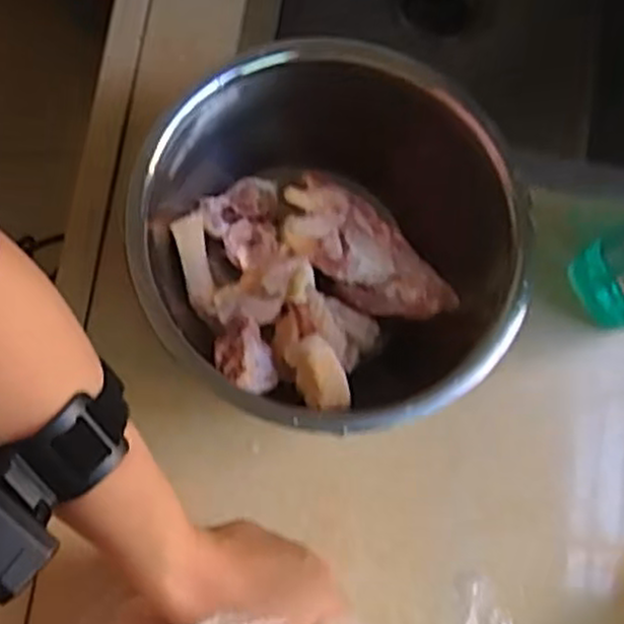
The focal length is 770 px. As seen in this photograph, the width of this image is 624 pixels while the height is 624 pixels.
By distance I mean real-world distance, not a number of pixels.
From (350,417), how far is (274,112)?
0.194 m

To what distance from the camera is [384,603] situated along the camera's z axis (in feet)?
1.525

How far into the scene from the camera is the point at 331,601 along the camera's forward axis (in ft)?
1.240

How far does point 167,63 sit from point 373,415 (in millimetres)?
286

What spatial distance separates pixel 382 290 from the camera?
0.470m

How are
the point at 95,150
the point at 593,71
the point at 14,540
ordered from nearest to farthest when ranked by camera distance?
1. the point at 14,540
2. the point at 95,150
3. the point at 593,71

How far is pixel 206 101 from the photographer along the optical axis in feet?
1.434

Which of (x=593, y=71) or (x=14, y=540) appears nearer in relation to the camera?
(x=14, y=540)

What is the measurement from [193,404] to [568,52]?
0.694 meters

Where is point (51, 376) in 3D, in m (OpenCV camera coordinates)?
(-0.112, 0.028, 0.315)

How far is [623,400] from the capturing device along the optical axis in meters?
1.458

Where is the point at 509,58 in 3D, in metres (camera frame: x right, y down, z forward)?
(0.222, -0.294, 0.977)

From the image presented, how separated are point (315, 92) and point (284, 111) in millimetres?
22

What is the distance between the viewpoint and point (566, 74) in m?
0.964

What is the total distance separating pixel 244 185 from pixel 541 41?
0.610 metres

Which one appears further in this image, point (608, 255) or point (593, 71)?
point (593, 71)

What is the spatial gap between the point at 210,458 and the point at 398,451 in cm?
11.5

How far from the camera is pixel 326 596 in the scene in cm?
37.8

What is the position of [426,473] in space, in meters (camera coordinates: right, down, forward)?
(0.067, 0.099, 0.485)

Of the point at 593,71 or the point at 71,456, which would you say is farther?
the point at 593,71

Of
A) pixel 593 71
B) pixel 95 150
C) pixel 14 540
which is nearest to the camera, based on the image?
pixel 14 540

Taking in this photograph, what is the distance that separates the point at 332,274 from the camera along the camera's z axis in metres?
0.450

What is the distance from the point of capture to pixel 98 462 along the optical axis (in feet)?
1.061
